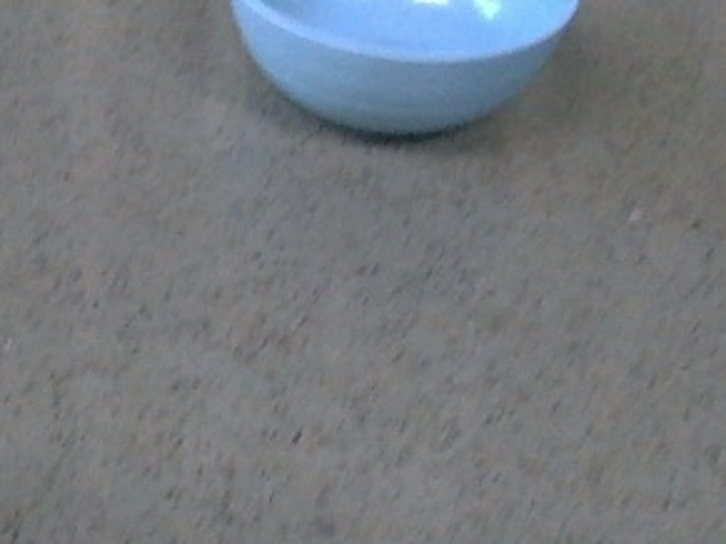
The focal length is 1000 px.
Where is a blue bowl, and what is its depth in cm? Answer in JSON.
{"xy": [400, 11], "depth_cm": 43.4}
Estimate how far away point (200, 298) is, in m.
0.315
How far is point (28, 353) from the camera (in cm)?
29.5
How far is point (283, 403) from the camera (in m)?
0.284
